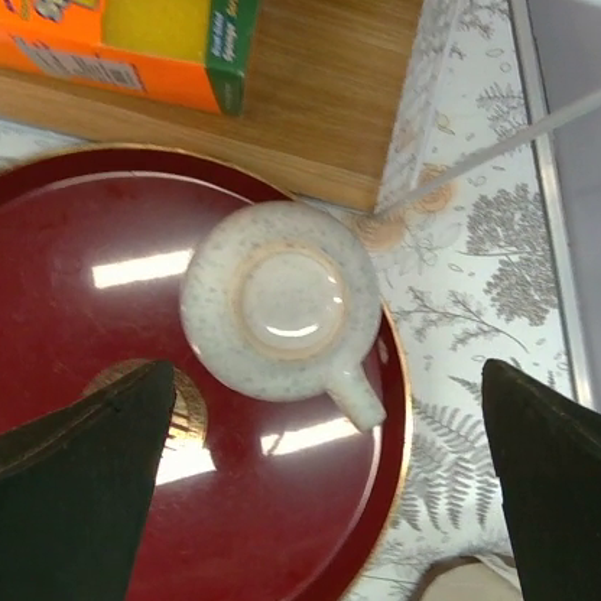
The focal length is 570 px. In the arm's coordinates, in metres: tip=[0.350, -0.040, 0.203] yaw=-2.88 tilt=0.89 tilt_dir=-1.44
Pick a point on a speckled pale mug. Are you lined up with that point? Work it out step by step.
Speckled pale mug: pixel (280, 305)
Going straight down, the gripper lands at: (291, 342)
Error right in the picture: about -0.005 m
Error up in the picture: about 0.016 m
Picture right, in the arm's axes = (cos(yaw), sin(yaw)) = (cos(-2.88), sin(-2.88)) = (-0.966, -0.259)
Picture up, in the arm's axes = (-sin(yaw), cos(yaw)) = (0.259, -0.966)
Move = error right * picture right + error up * picture up = -0.005 * (-0.966, -0.259) + 0.016 * (0.259, -0.966) = (0.009, -0.014) m
Target = tip + move = (0.350, -0.040) + (0.009, -0.014) = (0.359, -0.054) m
Distance to move = sqrt(0.009^2 + (-0.014)^2) = 0.017 m
Lined up (within 0.02 m)? 0.017 < 0.02, so yes
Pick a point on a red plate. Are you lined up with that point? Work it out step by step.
Red plate: pixel (36, 283)
Going straight down, the gripper lands at: (291, 342)
Error right in the picture: about -0.133 m
Error up in the picture: about 0.026 m
Picture right, in the arm's axes = (cos(yaw), sin(yaw)) = (cos(-2.88), sin(-2.88)) = (-0.966, -0.259)
Picture up, in the arm's axes = (-sin(yaw), cos(yaw)) = (0.259, -0.966)
Move = error right * picture right + error up * picture up = -0.133 * (-0.966, -0.259) + 0.026 * (0.259, -0.966) = (0.135, 0.009) m
Target = tip + move = (0.350, -0.040) + (0.135, 0.009) = (0.485, -0.031) m
Distance to move = sqrt(0.135^2 + 0.009^2) = 0.135 m
Lined up (within 0.02 m)? 0.135 >= 0.02, so no
